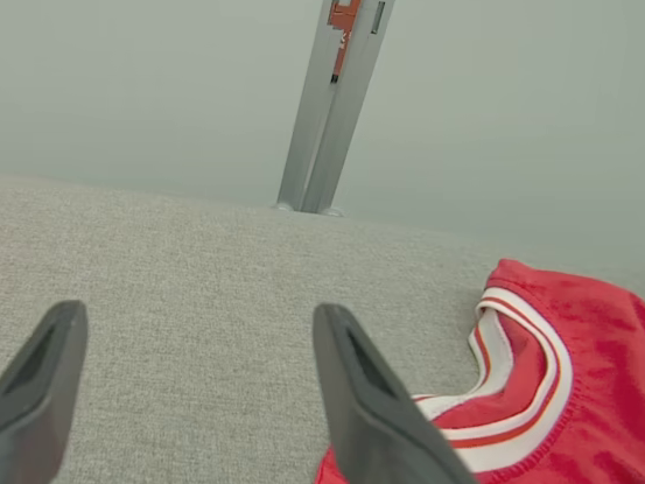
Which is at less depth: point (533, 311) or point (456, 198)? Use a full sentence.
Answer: Point (533, 311) and point (456, 198) differ in depth, and the closer of them is point (533, 311).
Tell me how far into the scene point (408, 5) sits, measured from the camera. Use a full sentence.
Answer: The camera sees point (408, 5) at a depth of 0.702 meters.
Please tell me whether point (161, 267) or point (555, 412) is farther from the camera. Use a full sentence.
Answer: Between point (161, 267) and point (555, 412), the one lying at greater depth is point (161, 267).
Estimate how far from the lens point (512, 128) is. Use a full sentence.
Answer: The camera sees point (512, 128) at a depth of 0.803 meters.
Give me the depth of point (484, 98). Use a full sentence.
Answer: In camera coordinates, point (484, 98) has a depth of 0.775 meters.
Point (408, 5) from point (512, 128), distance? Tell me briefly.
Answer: Straight-line distance, point (408, 5) to point (512, 128): 0.213 meters.
